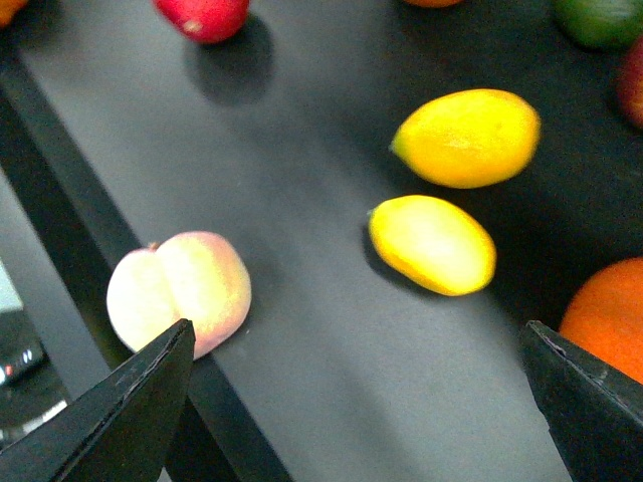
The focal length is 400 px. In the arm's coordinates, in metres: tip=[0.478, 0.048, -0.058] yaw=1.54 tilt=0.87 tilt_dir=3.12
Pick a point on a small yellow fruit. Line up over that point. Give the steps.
Small yellow fruit: at (423, 235)
Where the gripper would land: (330, 370)
Gap right in the image ≈ 0.056 m
Gap up in the image ≈ 0.079 m
Image right, in the arm's axes = (cos(yaw), sin(yaw)) = (cos(1.54), sin(1.54)) = (0.031, 1.000)
Image up, in the arm's axes = (-sin(yaw), cos(yaw)) = (-1.000, 0.031)
Move = gap right × image right + gap up × image up = 0.056 × (0.031, 1.000) + 0.079 × (-1.000, 0.031) = (-0.077, 0.058) m
Target = tip + move = (0.478, 0.048) + (-0.077, 0.058) = (0.401, 0.106) m
Length of the move = √((-0.077)² + 0.058²) = 0.096 m
Lined up before the move (within 0.02 m)? 0.096 ≥ 0.02, so no
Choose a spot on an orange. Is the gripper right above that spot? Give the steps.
Orange: at (604, 315)
Where the gripper would land: (330, 370)
Gap right in the image ≈ 0.137 m
Gap up in the image ≈ 0.025 m
Image right, in the arm's axes = (cos(yaw), sin(yaw)) = (cos(1.54), sin(1.54)) = (0.031, 1.000)
Image up, in the arm's axes = (-sin(yaw), cos(yaw)) = (-1.000, 0.031)
Move = gap right × image right + gap up × image up = 0.137 × (0.031, 1.000) + 0.025 × (-1.000, 0.031) = (-0.021, 0.138) m
Target = tip + move = (0.478, 0.048) + (-0.021, 0.138) = (0.457, 0.186) m
Length of the move = √((-0.021)² + 0.138²) = 0.140 m
Lined up (within 0.02 m)? 0.140 ≥ 0.02, so no
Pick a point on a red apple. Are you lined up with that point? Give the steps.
Red apple: at (206, 20)
Where the gripper would land: (330, 370)
Gap right in the image ≈ -0.101 m
Gap up in the image ≈ 0.256 m
Image right, in the arm's axes = (cos(yaw), sin(yaw)) = (cos(1.54), sin(1.54)) = (0.031, 1.000)
Image up, in the arm's axes = (-sin(yaw), cos(yaw)) = (-1.000, 0.031)
Move = gap right × image right + gap up × image up = -0.101 × (0.031, 1.000) + 0.256 × (-1.000, 0.031) = (-0.259, -0.093) m
Target = tip + move = (0.478, 0.048) + (-0.259, -0.093) = (0.219, -0.045) m
Length of the move = √((-0.259)² + (-0.093)²) = 0.275 m
Lined up (within 0.02 m)? 0.275 ≥ 0.02, so no
